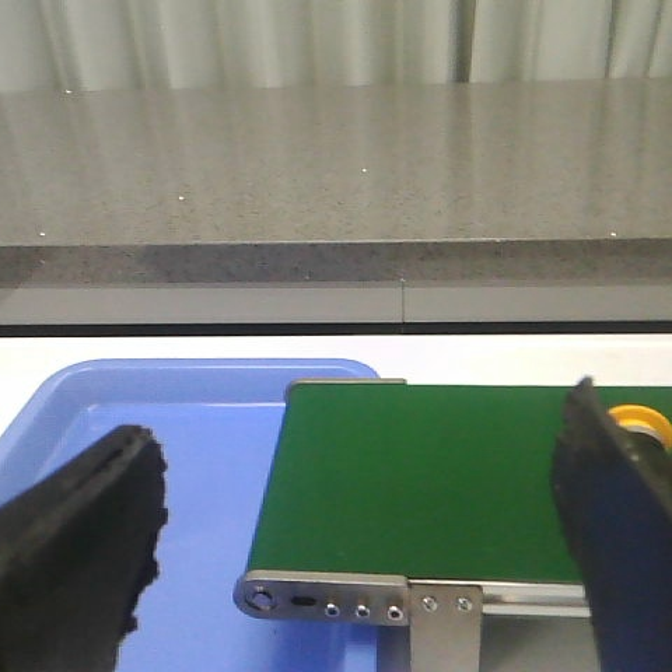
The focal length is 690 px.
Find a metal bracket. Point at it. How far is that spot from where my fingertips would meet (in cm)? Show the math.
Where the fingertips would meet: at (356, 504), depth ≈ 11.6 cm
Metal bracket: at (447, 609), depth ≈ 33.0 cm
Forward = object depth − fingertip depth = 33.0 − 11.6 = 21.4 cm
Right of the fingertips ≈ 4.2 cm
Down from the fingertips ≈ 11.0 cm
Distance = √(forward² + right² + down²) = √(21.4² + 4.2² + 11.0²) = 24.4 cm
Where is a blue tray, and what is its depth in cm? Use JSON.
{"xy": [213, 412], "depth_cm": 52.9}
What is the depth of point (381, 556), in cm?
33.2
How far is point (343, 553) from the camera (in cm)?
33.4
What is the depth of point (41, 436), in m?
0.489
